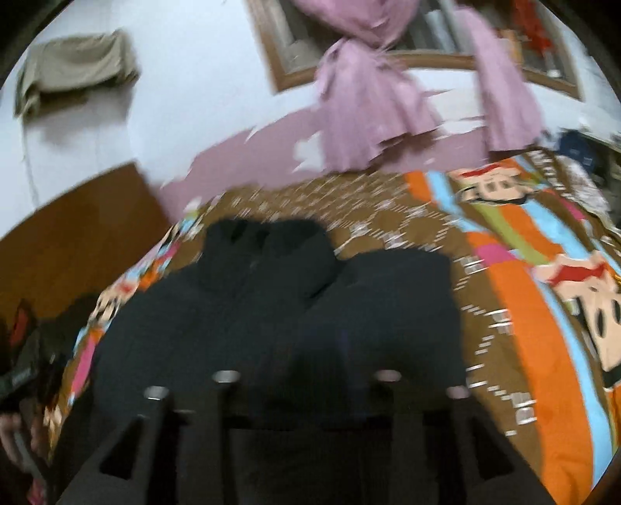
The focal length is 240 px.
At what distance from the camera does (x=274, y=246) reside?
351 millimetres

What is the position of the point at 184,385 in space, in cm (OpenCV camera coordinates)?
(-13.6, 12.8, 21.8)

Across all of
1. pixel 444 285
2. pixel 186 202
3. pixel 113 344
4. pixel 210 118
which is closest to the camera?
pixel 444 285

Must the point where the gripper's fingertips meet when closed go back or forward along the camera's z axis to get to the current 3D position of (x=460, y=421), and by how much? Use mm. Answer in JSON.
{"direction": "back", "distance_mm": 74}

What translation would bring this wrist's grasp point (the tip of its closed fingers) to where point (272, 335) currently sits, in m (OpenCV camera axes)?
(-0.041, 0.039, 0.140)

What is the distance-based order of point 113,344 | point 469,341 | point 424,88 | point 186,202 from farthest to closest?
1. point 186,202
2. point 424,88
3. point 113,344
4. point 469,341

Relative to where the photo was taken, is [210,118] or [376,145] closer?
[376,145]

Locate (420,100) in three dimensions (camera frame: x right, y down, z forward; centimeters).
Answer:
(43.0, -64.4, 66.2)

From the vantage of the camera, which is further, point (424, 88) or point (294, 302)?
point (424, 88)

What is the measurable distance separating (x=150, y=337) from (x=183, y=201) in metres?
1.14

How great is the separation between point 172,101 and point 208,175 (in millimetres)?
476

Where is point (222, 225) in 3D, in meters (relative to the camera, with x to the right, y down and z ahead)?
(-0.136, -0.072, 0.363)

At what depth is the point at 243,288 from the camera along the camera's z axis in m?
0.33

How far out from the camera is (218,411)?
64 mm

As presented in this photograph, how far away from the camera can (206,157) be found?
3.351 ft

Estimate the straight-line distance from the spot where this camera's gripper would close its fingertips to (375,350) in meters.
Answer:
0.10

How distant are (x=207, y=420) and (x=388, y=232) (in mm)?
372

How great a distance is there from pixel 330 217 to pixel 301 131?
59.3cm

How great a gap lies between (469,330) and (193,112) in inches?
50.86

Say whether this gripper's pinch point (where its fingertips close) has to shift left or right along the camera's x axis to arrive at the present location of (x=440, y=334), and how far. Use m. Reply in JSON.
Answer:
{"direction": "right", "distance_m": 0.117}

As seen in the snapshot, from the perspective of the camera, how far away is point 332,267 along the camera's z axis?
316 mm

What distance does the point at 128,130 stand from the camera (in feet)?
3.10

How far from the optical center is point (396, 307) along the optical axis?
0.23 metres

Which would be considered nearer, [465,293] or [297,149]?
[465,293]

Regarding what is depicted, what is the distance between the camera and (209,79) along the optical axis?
0.78 meters

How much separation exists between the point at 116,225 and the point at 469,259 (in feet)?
4.22

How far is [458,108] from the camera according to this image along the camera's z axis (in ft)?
2.21
